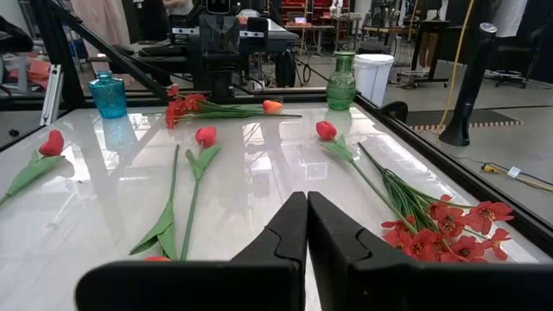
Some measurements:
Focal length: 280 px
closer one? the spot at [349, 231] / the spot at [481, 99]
The spot at [349, 231], I think.
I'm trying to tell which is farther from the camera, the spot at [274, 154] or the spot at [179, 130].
The more distant is the spot at [179, 130].
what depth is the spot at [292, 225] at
I'd estimate 7.4 cm.
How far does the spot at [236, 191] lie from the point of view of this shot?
About 36.2 cm from the camera.
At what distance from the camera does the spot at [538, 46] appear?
410.1 cm.
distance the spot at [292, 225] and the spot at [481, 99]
Roughly 409.2 cm.
